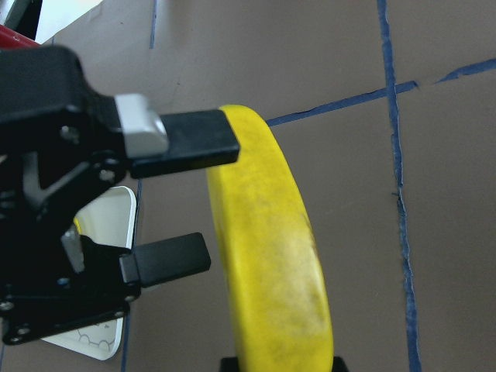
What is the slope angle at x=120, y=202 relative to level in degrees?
2°.
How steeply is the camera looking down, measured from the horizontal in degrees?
52°.
